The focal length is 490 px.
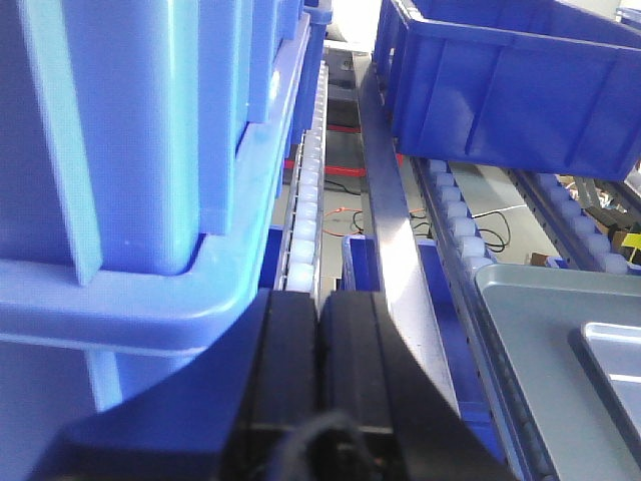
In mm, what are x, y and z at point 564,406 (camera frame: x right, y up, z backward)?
(165, -121, -322)

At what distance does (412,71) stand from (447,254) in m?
0.226

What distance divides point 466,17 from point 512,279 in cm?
68.8

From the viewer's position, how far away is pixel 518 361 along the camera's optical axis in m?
0.352

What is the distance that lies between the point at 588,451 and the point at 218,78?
29.7 centimetres

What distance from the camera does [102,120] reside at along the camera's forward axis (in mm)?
141

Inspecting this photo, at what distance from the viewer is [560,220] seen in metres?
0.600

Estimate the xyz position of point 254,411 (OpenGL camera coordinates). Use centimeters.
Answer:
(-0.8, -2.9, -7.4)

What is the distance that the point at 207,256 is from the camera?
0.561ft

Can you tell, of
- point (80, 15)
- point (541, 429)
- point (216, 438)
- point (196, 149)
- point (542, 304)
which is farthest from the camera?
point (542, 304)

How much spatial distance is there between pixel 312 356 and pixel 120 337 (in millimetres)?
79

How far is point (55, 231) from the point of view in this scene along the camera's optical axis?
149 millimetres

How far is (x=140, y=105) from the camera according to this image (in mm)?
139

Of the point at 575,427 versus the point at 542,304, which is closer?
the point at 575,427

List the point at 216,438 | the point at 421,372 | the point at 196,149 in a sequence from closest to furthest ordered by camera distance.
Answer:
1. the point at 216,438
2. the point at 421,372
3. the point at 196,149

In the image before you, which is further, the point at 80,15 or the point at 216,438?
the point at 80,15

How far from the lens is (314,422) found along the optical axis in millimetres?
73

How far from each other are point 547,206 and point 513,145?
0.290 feet

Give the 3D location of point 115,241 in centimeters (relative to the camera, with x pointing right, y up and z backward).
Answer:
(-6.1, -0.7, -15.6)

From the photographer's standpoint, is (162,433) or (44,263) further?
(44,263)

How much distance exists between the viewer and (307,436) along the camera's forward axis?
0.071 meters

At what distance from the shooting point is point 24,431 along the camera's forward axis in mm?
196

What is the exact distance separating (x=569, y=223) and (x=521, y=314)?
238mm
